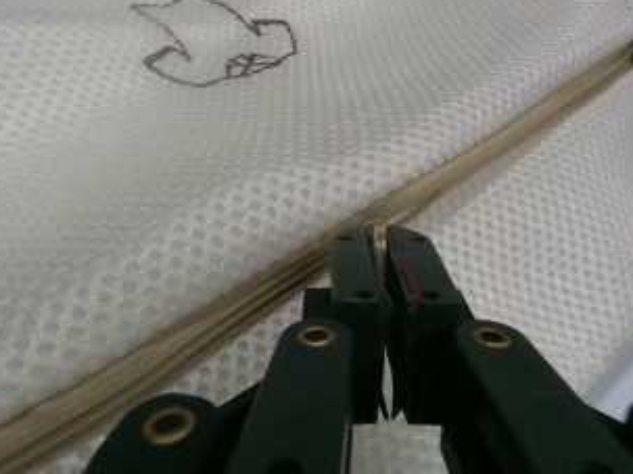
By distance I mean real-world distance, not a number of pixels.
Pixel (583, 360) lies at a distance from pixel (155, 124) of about 157 mm.
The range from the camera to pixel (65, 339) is 87 mm.
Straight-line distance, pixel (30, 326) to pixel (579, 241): 149 mm.
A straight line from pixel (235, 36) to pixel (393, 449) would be 176 mm long.
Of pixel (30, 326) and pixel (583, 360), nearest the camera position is pixel (30, 326).
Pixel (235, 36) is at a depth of 198 mm.
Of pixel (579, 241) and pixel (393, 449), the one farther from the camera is pixel (579, 241).
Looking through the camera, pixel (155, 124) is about 164 mm away.
